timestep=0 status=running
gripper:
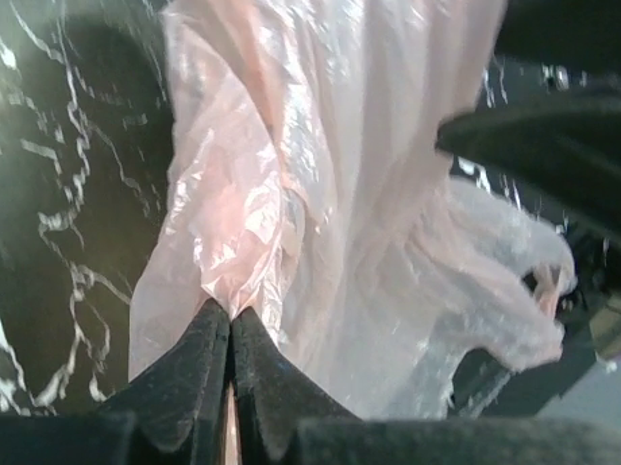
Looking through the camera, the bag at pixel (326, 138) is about 7.2 inches away.
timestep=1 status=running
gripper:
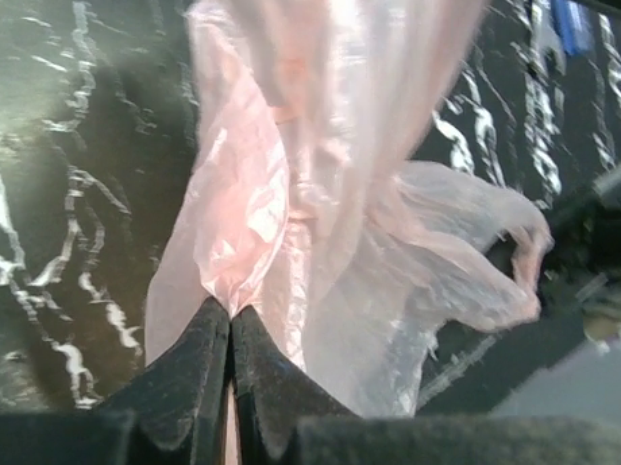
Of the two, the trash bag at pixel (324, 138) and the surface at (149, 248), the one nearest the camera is the trash bag at pixel (324, 138).
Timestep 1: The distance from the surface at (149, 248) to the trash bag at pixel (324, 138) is 7.5 inches.
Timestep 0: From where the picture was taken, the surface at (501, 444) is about 1.3 inches away.
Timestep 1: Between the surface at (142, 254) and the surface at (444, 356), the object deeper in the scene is the surface at (444, 356).
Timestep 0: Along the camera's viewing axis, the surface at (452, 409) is 18.2 inches out.
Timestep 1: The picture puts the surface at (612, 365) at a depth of 24.1 inches.
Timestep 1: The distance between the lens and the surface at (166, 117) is 14.0 inches.
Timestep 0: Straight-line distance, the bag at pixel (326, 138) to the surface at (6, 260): 6.9 inches.
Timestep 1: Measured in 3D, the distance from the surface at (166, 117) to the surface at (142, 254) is 3.4 inches.
